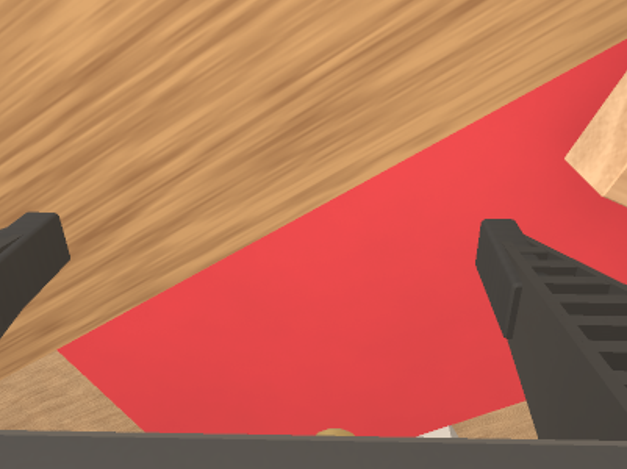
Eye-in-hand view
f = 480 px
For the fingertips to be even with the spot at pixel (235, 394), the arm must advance 7.3 cm.
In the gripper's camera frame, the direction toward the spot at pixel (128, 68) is up.
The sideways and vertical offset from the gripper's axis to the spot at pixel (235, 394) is 3.8 cm left and 13.1 cm down.
